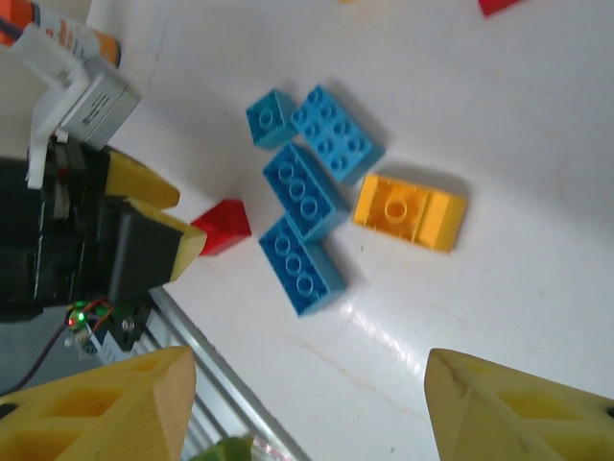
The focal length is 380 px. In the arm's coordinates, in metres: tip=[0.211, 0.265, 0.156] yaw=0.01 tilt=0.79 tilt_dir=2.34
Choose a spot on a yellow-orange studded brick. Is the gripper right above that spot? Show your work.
Yellow-orange studded brick: pixel (411, 212)
Going straight down, the gripper lands at: (455, 308)
Gap right in the picture ≈ -0.018 m
Gap up in the picture ≈ 0.053 m
Picture right, in the arm's axes = (cos(yaw), sin(yaw)) = (cos(0.01), sin(0.01)) = (1.000, 0.010)
Picture up, in the arm's axes = (-sin(yaw), cos(yaw)) = (-0.010, 1.000)
Move = gap right × picture right + gap up × picture up = -0.018 × (1.000, 0.010) + 0.053 × (-0.010, 1.000) = (-0.019, 0.053) m
Goal = tip + move = (0.211, 0.265) + (-0.019, 0.053) = (0.192, 0.318) m
Distance to move = √((-0.019)² + 0.053²) = 0.056 m
Lined up (within 0.02 m)? 0.056 ≥ 0.02, so no
